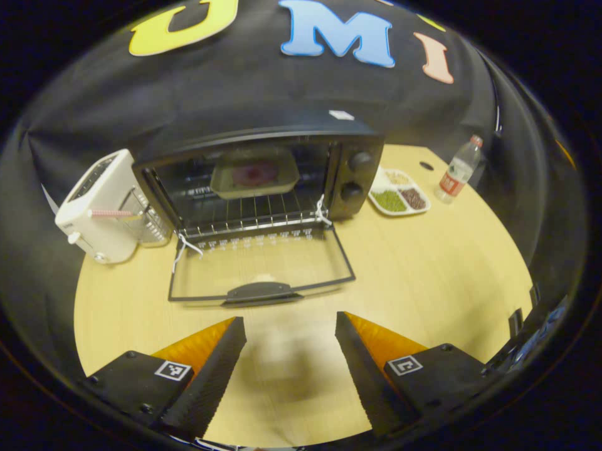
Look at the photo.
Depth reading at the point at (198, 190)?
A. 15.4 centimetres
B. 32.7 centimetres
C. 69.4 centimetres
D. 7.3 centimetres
B
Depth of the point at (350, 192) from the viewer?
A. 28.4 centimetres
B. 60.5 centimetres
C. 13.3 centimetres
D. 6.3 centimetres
A
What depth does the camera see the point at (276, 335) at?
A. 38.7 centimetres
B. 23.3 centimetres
B
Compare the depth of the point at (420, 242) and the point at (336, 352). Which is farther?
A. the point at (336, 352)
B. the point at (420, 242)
B
